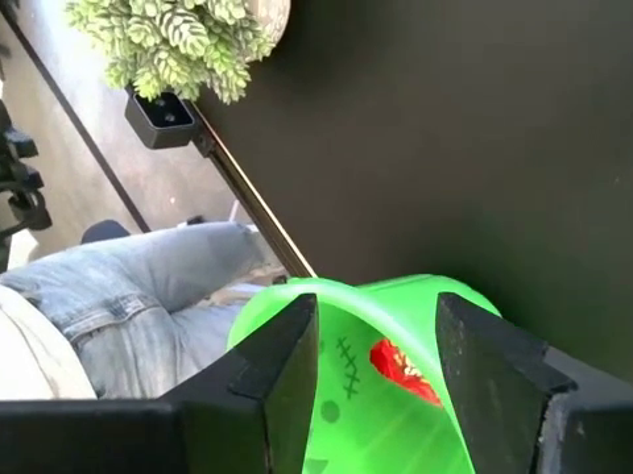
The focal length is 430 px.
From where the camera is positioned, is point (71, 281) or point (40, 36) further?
point (40, 36)

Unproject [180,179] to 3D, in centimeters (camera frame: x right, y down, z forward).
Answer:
(-55.7, -23.7, 178.7)

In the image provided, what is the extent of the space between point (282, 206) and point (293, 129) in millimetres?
68

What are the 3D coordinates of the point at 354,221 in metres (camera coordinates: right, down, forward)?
(0.030, -0.012, 0.334)

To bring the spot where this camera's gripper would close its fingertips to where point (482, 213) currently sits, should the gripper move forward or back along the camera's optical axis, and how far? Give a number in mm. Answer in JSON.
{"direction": "forward", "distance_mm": 161}

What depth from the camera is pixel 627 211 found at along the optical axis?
21.9cm

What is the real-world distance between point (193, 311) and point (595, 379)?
2.675 ft

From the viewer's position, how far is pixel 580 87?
0.217 metres

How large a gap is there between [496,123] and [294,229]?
189mm

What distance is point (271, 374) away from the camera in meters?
0.064

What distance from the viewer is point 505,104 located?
0.797 ft

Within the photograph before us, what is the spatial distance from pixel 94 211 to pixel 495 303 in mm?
2427

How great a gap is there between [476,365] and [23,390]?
0.649m

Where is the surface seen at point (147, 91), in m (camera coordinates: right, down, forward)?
(-0.109, -0.095, 0.282)

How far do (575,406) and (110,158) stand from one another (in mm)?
2299

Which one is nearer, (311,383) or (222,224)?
(311,383)

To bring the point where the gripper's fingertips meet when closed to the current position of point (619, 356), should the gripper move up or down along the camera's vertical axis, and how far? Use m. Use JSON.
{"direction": "down", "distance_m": 0.052}

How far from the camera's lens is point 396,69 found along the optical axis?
27.8 centimetres

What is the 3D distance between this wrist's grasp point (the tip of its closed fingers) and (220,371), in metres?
0.054

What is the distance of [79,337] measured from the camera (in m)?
0.650

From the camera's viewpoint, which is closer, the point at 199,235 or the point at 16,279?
the point at 16,279

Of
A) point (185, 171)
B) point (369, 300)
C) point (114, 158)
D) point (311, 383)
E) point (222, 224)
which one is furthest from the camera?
point (114, 158)

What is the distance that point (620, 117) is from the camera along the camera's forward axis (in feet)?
0.690

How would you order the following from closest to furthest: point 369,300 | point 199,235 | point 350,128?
point 369,300, point 350,128, point 199,235

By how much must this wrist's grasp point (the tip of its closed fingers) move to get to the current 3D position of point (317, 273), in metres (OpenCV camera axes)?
(-0.016, 0.013, 0.265)

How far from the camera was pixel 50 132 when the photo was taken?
93.85 inches

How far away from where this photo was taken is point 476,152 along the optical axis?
260 mm
